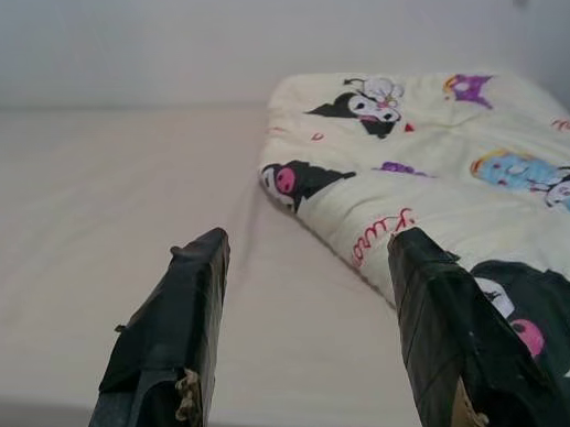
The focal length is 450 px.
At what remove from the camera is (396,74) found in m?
1.051

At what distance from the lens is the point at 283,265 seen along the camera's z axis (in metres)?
0.675

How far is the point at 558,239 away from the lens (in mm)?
532

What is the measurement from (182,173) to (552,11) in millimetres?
847

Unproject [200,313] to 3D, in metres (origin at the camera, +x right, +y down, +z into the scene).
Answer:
(-0.013, 0.016, 0.071)

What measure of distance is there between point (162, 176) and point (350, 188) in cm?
42.9

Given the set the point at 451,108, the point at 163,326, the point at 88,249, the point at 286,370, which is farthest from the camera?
the point at 451,108

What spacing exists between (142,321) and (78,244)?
2.523ft

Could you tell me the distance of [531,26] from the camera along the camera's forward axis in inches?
38.33

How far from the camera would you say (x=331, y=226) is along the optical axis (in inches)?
26.01

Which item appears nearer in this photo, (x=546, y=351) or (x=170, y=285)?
(x=170, y=285)

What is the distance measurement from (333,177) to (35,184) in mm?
651

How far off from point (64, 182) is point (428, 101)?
790 millimetres

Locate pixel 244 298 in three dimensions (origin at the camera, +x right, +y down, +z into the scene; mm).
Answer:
(-58, 118, 628)

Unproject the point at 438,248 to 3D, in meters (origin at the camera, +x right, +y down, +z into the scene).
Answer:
(0.031, 0.007, 0.092)

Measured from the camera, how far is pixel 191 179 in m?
0.883

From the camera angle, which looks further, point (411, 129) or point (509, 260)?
point (411, 129)

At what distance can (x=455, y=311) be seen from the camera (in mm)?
73

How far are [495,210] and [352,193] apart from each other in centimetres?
18.4

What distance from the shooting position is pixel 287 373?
20.83 inches

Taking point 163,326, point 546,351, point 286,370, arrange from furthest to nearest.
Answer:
1. point 286,370
2. point 546,351
3. point 163,326

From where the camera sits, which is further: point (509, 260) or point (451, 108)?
point (451, 108)

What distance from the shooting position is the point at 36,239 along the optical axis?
2.561 feet
